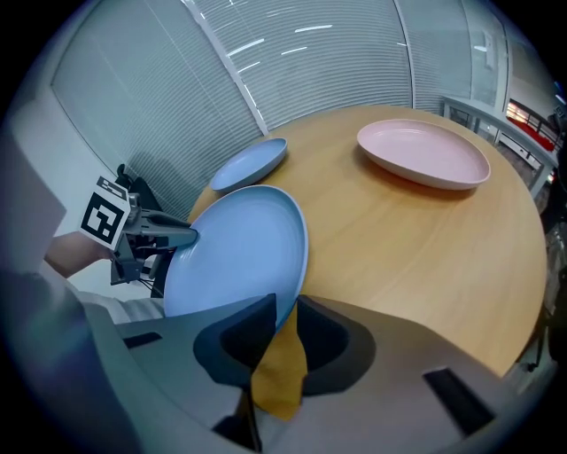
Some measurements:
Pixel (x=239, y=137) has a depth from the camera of 67.6 cm.
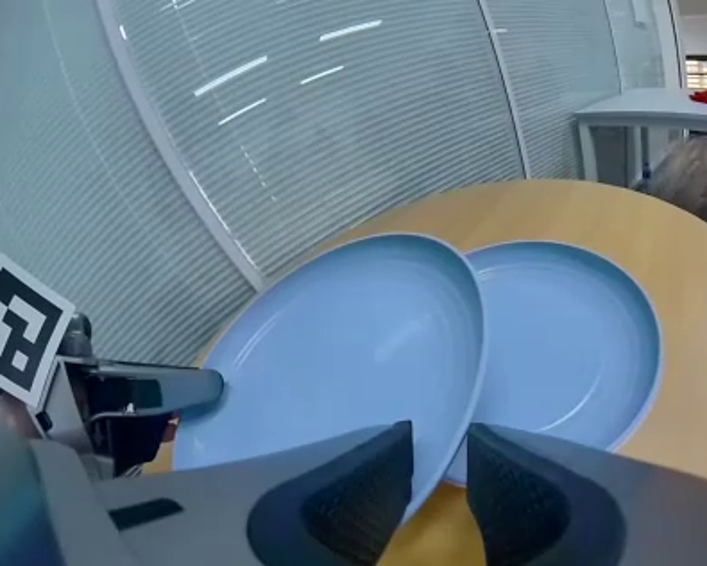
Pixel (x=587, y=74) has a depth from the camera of 86.5 cm.
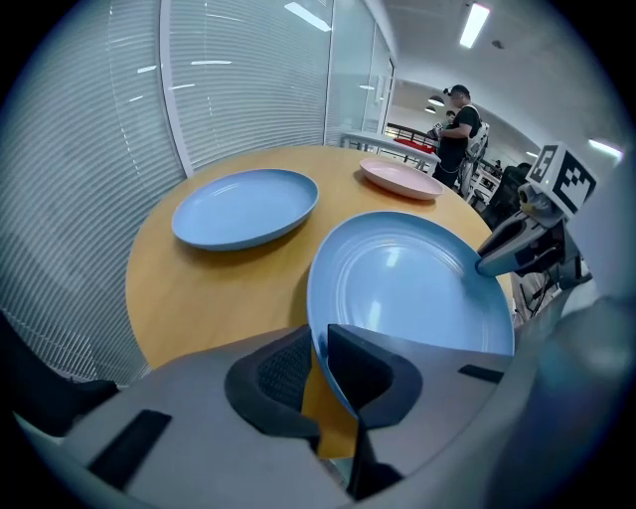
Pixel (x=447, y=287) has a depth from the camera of 14.5 cm.
